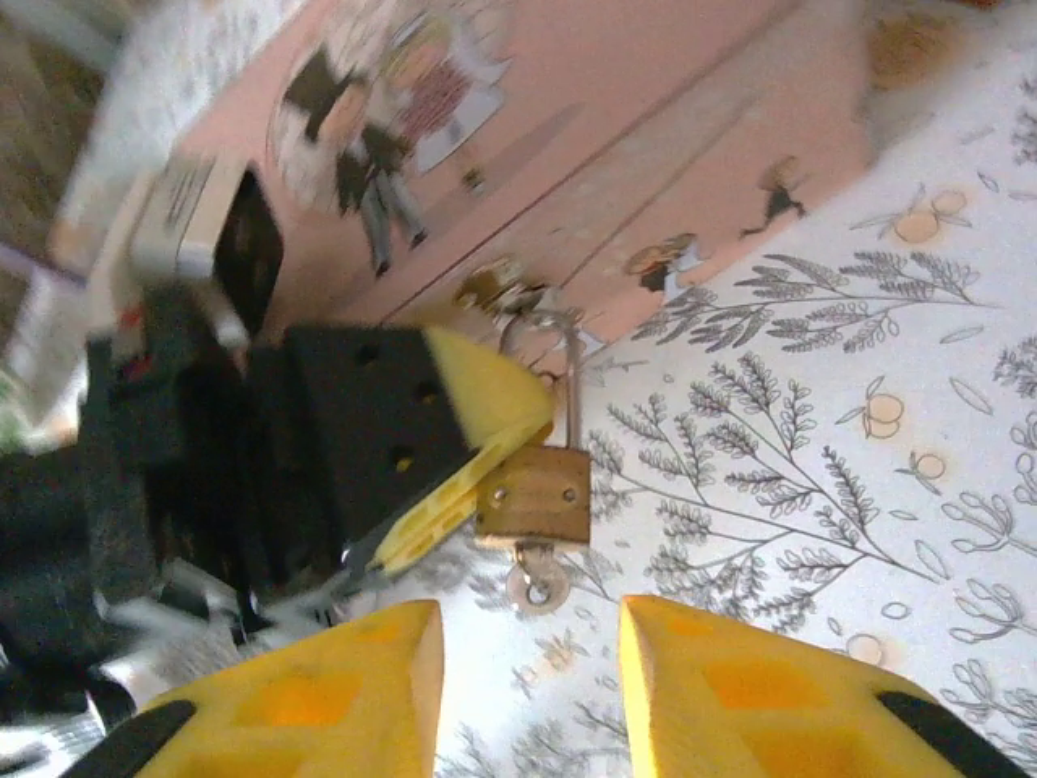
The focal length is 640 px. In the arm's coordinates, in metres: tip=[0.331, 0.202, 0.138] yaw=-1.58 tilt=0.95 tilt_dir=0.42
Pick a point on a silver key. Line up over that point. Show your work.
Silver key: pixel (532, 581)
Where the gripper would land: (734, 635)
Error right in the picture ~ -0.033 m
Error up in the picture ~ 0.013 m
Picture right, in the arm's axes = (cos(yaw), sin(yaw)) = (cos(-1.58), sin(-1.58)) = (-0.009, -1.000)
Picture up, in the arm's axes = (-sin(yaw), cos(yaw)) = (1.000, -0.009)
Move = error right * picture right + error up * picture up = -0.033 * (-0.009, -1.000) + 0.013 * (1.000, -0.009) = (0.013, 0.033) m
New position = tip + move = (0.331, 0.202) + (0.013, 0.033) = (0.344, 0.235) m
Length of the move = sqrt(0.013**2 + 0.033**2) = 0.035 m
Lined up before the move (within 0.02 m)? 0.035 >= 0.02, so no
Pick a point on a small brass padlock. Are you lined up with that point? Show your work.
Small brass padlock: pixel (540, 495)
Where the gripper would land: (734, 635)
Error right in the picture ~ -0.027 m
Error up in the picture ~ 0.034 m
Picture right, in the arm's axes = (cos(yaw), sin(yaw)) = (cos(-1.58), sin(-1.58)) = (-0.009, -1.000)
Picture up, in the arm's axes = (-sin(yaw), cos(yaw)) = (1.000, -0.009)
Move = error right * picture right + error up * picture up = -0.027 * (-0.009, -1.000) + 0.034 * (1.000, -0.009) = (0.034, 0.027) m
New position = tip + move = (0.331, 0.202) + (0.034, 0.027) = (0.365, 0.229) m
Length of the move = sqrt(0.034**2 + 0.027**2) = 0.043 m
Lined up (within 0.02 m)? 0.043 >= 0.02, so no
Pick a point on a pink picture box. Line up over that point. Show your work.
Pink picture box: pixel (648, 130)
Where the gripper would land: (734, 635)
Error right in the picture ~ 0.016 m, ignoring height (the point only appears left of the landing spot because of the viewpoint)
Error up in the picture ~ 0.118 m
Picture right, in the arm's axes = (cos(yaw), sin(yaw)) = (cos(-1.58), sin(-1.58)) = (-0.009, -1.000)
Picture up, in the arm's axes = (-sin(yaw), cos(yaw)) = (1.000, -0.009)
Move = error right * picture right + error up * picture up = 0.016 * (-0.009, -1.000) + 0.118 * (1.000, -0.009) = (0.118, -0.017) m
New position = tip + move = (0.331, 0.202) + (0.118, -0.017) = (0.449, 0.185) m
Length of the move = sqrt(0.118**2 + (-0.017)**2) = 0.119 m
Lined up before the move (within 0.02 m)? 0.119 >= 0.02, so no
